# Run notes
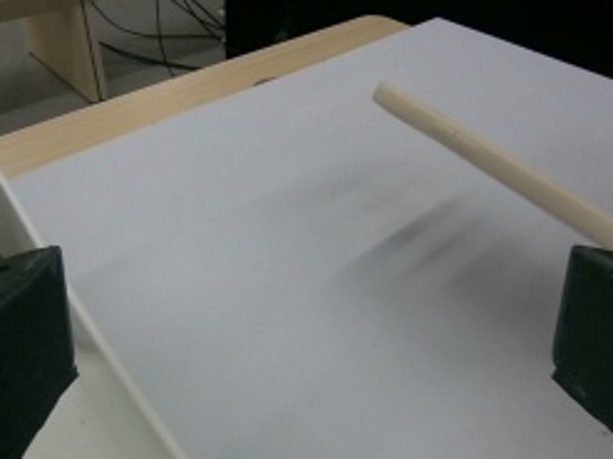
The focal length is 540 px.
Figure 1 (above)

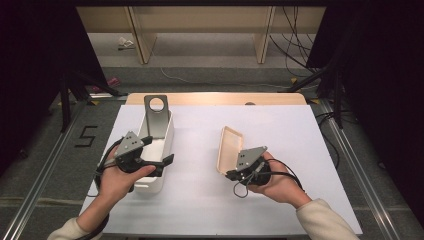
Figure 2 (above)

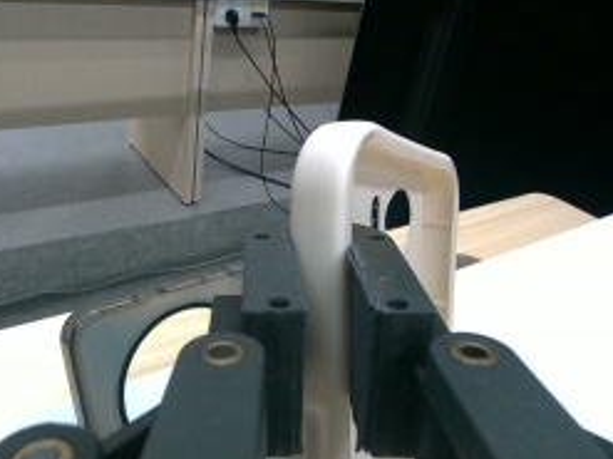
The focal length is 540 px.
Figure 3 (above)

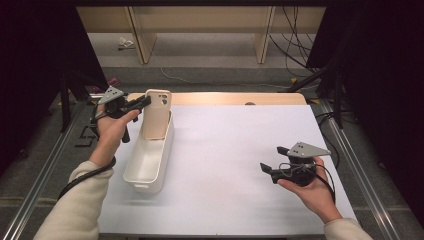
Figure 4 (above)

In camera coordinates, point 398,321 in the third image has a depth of 79mm.
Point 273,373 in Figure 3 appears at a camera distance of 81mm.
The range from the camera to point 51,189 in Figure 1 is 368mm.
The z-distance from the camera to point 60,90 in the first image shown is 1804mm.
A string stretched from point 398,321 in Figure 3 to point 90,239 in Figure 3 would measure 1627mm.
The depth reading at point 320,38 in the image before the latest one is 1716mm.
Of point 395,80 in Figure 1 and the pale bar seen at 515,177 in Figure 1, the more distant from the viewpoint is point 395,80 in Figure 1.
